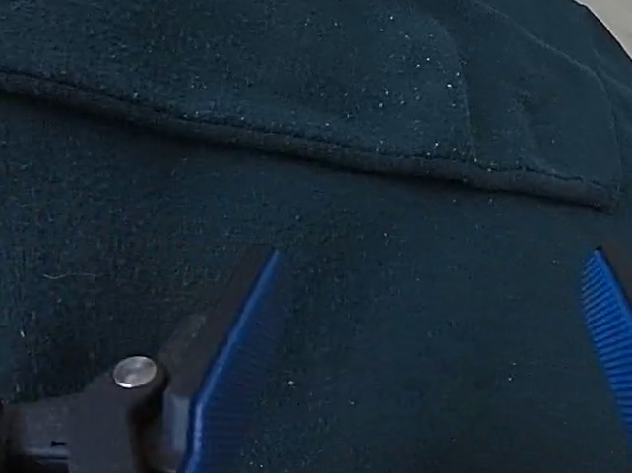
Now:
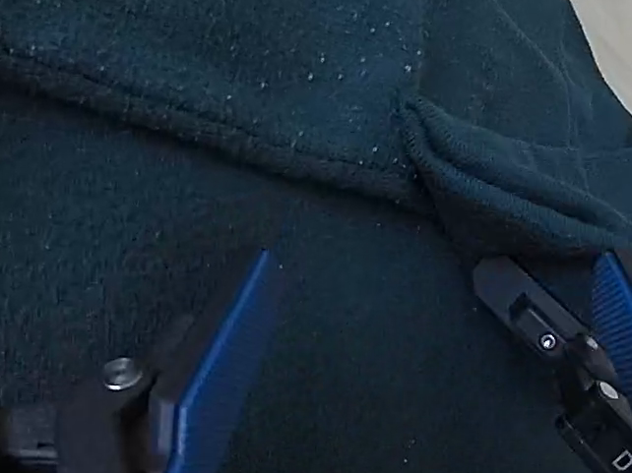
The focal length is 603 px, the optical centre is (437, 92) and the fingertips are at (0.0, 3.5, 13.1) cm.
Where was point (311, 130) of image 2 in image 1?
[388, 138]
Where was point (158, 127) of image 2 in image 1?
[285, 150]
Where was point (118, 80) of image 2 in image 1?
[254, 124]
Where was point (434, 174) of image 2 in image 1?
[491, 157]
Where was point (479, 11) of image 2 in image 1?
[506, 36]
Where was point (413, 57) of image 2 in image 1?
[454, 78]
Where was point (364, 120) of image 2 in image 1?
[425, 127]
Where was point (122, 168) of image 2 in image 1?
[266, 180]
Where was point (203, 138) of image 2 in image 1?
[315, 153]
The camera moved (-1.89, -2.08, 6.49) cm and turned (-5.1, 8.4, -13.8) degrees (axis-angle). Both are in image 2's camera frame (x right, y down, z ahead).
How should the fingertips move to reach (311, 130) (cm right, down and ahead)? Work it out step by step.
Match in image 1: (388, 138)
Lens distortion: small
Without the rotation = (388, 138) rotated by (5.1, -8.4, 13.8) degrees = (295, 61)
Parallax in y = 61 - 130 = -69 px
Pixels from centre = 61 - 92 = -31 px
Depth = (focal length · move down - pixels from centre · move ahead) / parallax = (603 · (-2.08) - (-31) · 6.49) / (-69) = (-1254.24 - (-201.19)) / (-69) = -1053.05 / (-69) = 15.3 cm
Right of the camera = (x - centre x) · depth / focal length = (311 - 437) · 15.3 / 603 = -3.2 cm
Down from the camera = (y - centre y) · depth / focal length = (130 - 92) · 15.3 / 603 = 1.0 cm
Offset = (right, down, depth) - fingertips = (-3.2, 1.0, 15.3) - (0.0, 3.5, 13.1) = (-3.2, -2.5, 2.2) cm
Between the fingers? no
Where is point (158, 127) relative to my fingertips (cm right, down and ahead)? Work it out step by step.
Match in image 1: (285, 150)
Lens distortion: large, but it has little effect on this depth
Without the rotation = (285, 150) rotated by (5.1, -8.4, 13.8) degrees = (184, 47)
Parallax in y = 47 - 127 = -80 px
Pixels from centre = 47 - 92 = -45 px
Depth = (focal length · move down - pixels from centre · move ahead) / parallax = (603 · (-2.08) - (-45) · 6.49) / (-80) = (-1254.24 - (-292.05)) / (-80) = -962.19 / (-80) = 12.0 cm
Right of the camera ≈ -6.0 cm
Down from the camera ≈ 0.7 cm
Offset = (right, down, depth) - fingertips = (-6.0, 0.7, 12.0) - (0.0, 3.5, 13.1) = (-6.0, -2.8, -1.1) cm
Between the fingers? no
